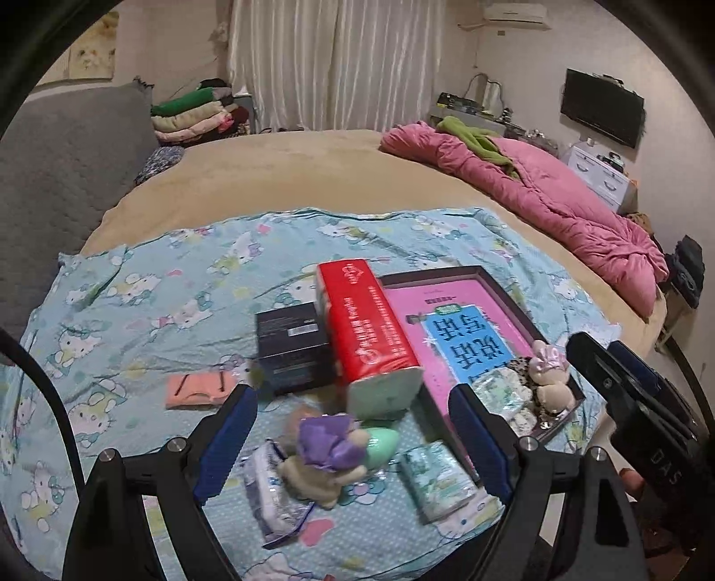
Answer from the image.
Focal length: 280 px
closer: the point at 201,367 or the point at 495,323	the point at 201,367
farther target (the point at 263,107, the point at 222,93)	the point at 263,107
Euclidean distance the point at 201,367 to the point at 200,441	285 mm
camera depth of the point at 200,441	70 mm
closer one (the point at 364,548, the point at 206,227)	the point at 364,548
dist the point at 222,93 to the point at 206,227	1945 mm
